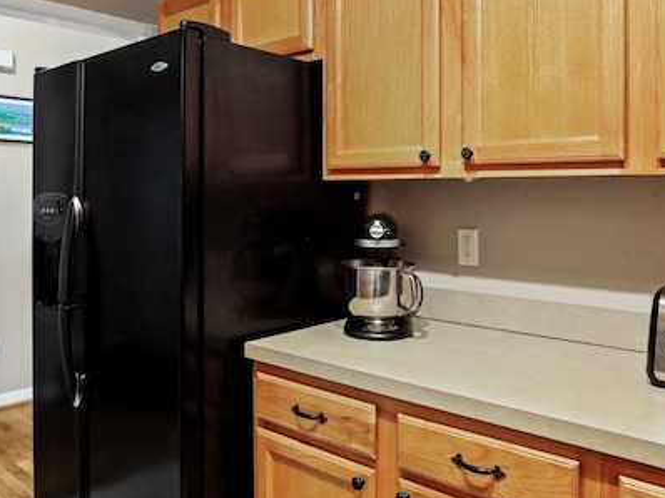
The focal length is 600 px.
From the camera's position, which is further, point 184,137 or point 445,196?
point 445,196

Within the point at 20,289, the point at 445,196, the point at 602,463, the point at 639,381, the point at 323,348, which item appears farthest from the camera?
the point at 20,289

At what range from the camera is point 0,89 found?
3534 mm

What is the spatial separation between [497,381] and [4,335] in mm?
3292

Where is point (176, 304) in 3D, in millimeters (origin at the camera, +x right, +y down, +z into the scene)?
(-411, 144, 1592)

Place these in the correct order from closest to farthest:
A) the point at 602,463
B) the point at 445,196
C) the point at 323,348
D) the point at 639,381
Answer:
the point at 602,463
the point at 639,381
the point at 323,348
the point at 445,196

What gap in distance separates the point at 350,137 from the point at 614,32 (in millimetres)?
786

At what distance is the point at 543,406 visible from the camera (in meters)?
1.25

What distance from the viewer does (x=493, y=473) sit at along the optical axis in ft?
4.24

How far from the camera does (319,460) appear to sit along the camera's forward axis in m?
1.60

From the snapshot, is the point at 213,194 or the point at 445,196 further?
the point at 445,196

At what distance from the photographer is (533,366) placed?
5.00 feet

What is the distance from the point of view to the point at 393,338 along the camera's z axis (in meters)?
1.79

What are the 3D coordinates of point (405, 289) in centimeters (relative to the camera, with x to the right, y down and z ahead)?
(21, 11, 178)

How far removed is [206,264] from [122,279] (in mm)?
298

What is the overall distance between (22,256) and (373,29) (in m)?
2.94

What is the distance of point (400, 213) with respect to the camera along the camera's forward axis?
2177 mm

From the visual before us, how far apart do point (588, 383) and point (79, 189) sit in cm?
153

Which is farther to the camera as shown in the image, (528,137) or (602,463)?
(528,137)

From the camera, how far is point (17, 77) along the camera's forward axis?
3.61 metres

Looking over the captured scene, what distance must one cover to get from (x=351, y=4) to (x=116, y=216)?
95 cm

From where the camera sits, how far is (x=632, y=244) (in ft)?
5.53

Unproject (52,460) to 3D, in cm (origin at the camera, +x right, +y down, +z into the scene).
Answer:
(-96, 72, 210)
